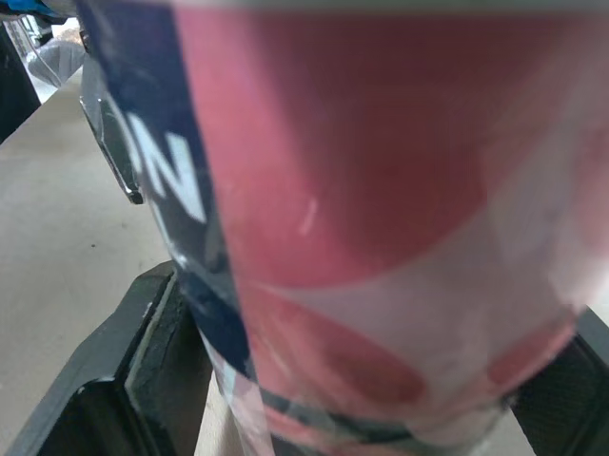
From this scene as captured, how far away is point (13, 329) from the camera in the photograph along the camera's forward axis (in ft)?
0.36

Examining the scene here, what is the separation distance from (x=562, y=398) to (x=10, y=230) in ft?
0.60

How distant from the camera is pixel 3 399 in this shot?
95 millimetres

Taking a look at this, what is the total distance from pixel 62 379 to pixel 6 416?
0.06 m

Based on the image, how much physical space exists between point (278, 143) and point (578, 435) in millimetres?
69

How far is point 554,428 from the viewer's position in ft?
0.22

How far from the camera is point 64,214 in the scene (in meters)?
0.15

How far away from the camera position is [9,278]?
0.13 meters

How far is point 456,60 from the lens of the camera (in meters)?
0.04

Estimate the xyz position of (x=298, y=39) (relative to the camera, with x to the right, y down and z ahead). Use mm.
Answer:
(-1, -21, 40)

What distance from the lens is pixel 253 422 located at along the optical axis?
0.07 metres

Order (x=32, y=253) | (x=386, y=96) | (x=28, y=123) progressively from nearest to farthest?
(x=386, y=96)
(x=32, y=253)
(x=28, y=123)

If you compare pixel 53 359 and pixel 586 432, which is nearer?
pixel 586 432

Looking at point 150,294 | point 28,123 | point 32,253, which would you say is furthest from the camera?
point 28,123

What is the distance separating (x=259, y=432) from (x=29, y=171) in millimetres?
181

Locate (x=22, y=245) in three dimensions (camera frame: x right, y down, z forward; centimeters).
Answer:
(-10.8, 0.6, 13.9)

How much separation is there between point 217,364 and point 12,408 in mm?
71

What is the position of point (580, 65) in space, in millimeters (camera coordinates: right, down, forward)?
(35, -22, 48)

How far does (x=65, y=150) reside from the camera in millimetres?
194

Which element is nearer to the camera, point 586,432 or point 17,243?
point 586,432

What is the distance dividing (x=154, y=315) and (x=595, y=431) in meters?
0.08

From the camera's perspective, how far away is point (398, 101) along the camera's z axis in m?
0.04

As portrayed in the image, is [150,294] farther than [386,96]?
Yes
